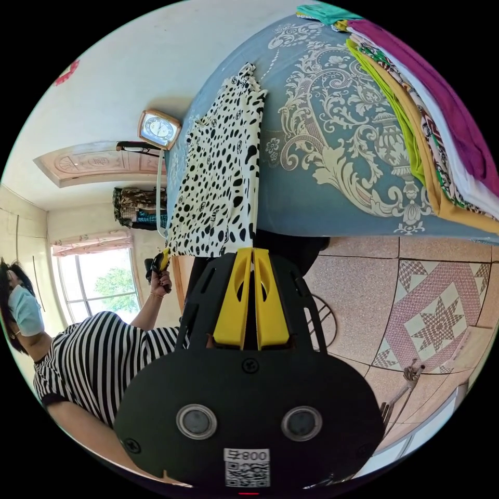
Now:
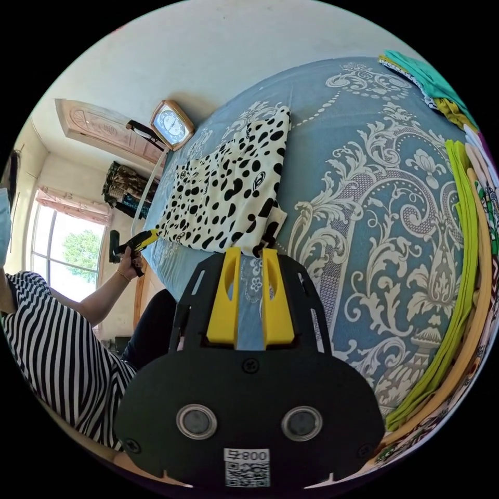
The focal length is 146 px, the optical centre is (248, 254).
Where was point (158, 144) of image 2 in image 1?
[151, 152]
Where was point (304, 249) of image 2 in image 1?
[291, 123]
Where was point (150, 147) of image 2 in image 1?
[144, 159]
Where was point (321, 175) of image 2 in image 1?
[285, 93]
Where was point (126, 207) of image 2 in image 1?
[142, 223]
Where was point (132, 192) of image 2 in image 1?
[142, 206]
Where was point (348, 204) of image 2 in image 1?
[303, 95]
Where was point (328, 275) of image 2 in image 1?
[309, 124]
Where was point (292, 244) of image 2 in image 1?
[284, 125]
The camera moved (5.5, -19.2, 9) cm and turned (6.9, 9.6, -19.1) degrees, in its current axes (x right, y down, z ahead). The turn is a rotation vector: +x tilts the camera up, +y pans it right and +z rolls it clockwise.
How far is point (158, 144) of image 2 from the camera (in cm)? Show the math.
In image 1: (151, 152)
Lens distortion: too large to triangulate
Estimated depth ≈ 105.3 cm
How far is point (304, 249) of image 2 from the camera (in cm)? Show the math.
In image 1: (291, 123)
Lens distortion: too large to triangulate
Estimated depth ≈ 17.2 cm
